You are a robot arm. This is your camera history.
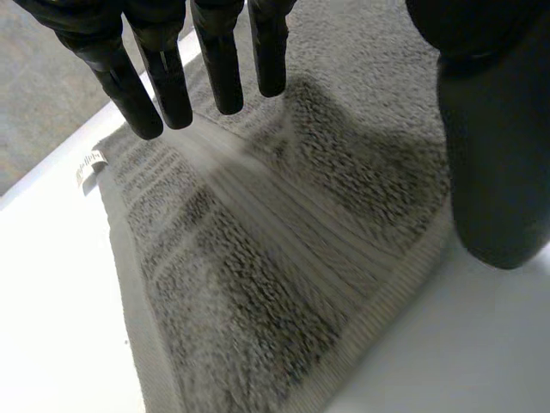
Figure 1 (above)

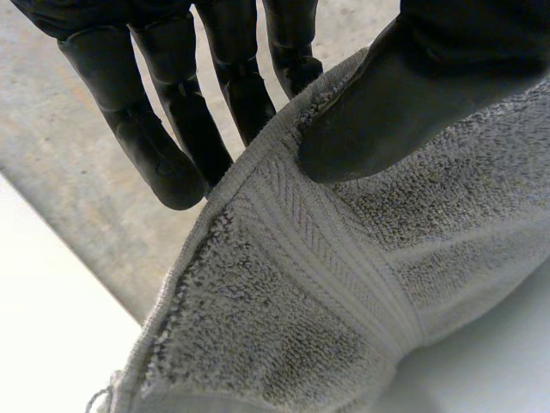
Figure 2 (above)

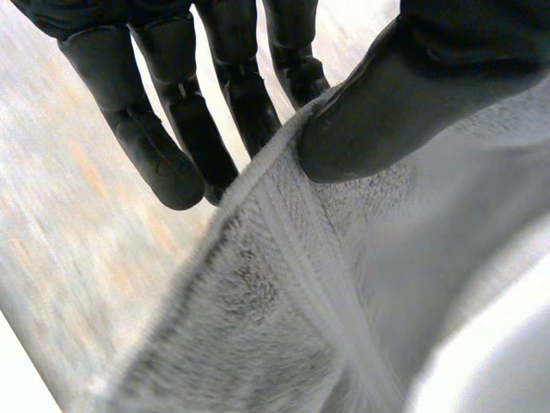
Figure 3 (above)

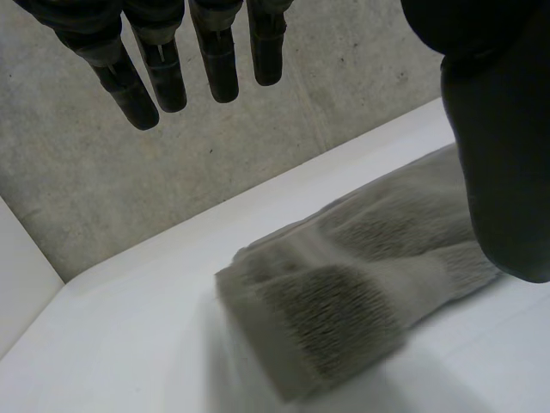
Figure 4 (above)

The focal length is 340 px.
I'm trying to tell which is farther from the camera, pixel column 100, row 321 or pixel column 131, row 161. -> Pixel column 131, row 161.
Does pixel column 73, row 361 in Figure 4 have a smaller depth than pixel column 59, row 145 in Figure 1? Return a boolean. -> True
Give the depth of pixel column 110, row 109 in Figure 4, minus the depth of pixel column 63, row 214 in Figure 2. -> -10.0 cm.
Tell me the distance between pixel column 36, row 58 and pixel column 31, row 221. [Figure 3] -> Around 28.6 cm.
